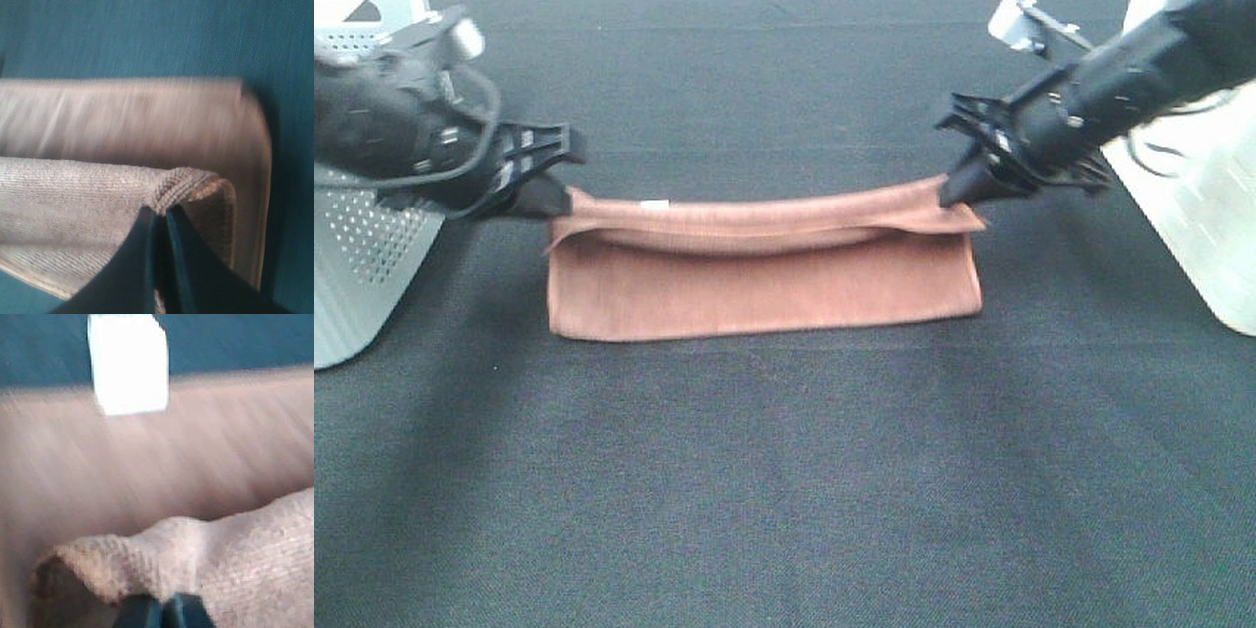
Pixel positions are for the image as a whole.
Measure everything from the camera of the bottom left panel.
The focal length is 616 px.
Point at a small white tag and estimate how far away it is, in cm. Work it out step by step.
Pixel: (128, 361)
Opposite edges: (90, 364), (168, 364)
Size in the image = 168 - 90 = 78 px
True size ~ 3.4 cm
Distance from the camera = focal length * true size / size in the image = 616 * 3.4 / 78 = 26.9 cm
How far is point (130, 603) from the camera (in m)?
0.111
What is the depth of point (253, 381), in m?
0.281
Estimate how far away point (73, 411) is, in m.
0.243
